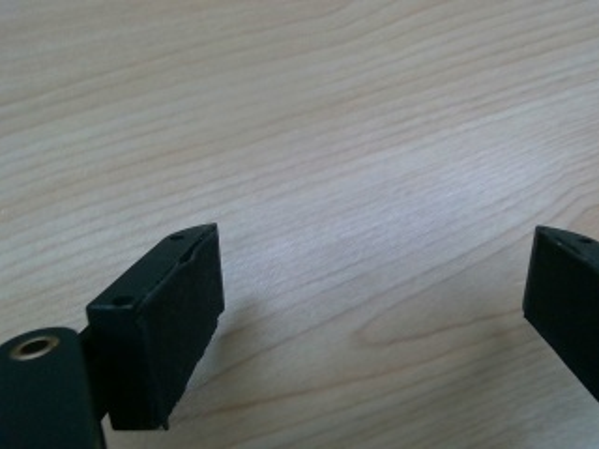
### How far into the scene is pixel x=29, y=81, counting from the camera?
15.8 centimetres.

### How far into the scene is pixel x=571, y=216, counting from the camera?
11.6 centimetres.

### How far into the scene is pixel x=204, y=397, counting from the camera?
10.2 centimetres.

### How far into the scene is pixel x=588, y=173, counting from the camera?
12.3 centimetres.

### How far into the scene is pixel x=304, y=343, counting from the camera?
10.6 centimetres.

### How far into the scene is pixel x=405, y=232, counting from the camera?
11.8 centimetres.

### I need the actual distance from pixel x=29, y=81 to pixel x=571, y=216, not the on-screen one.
19.3 centimetres.

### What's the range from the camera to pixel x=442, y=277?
11.1 centimetres.

